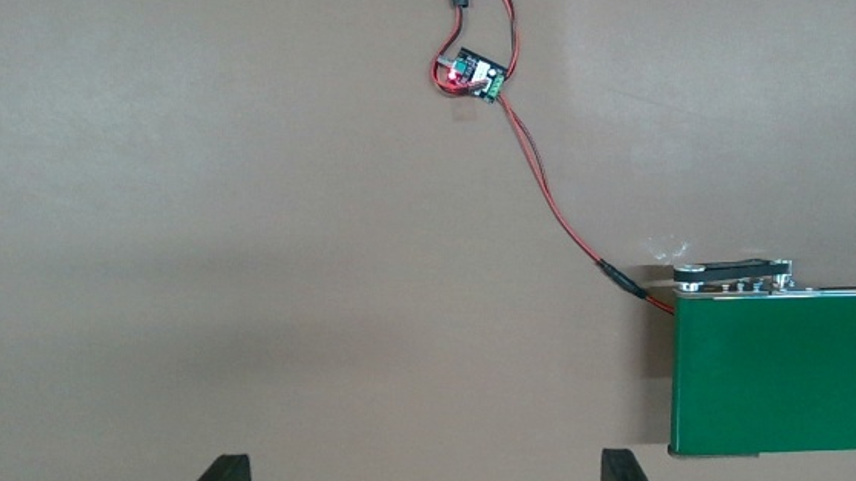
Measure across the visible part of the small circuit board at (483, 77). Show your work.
Real span ~ 5.1 cm
Opposite edges: (452, 62), (501, 87)
Apparent span = sqrt((501 - 452)**2 + (87 - 62)**2) = 55 px
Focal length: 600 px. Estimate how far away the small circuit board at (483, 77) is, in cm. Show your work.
Distance = focal length * real span / apparent span = 600 * 5.1 / 55 = 55.6 cm
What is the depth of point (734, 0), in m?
0.560
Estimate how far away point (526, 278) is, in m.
0.593
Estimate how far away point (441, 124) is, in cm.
57.0
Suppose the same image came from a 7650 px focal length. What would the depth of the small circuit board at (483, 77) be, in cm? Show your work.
Distance = focal length * real span / apparent span = 7650 * 5.1 / 55 = 709.4 cm
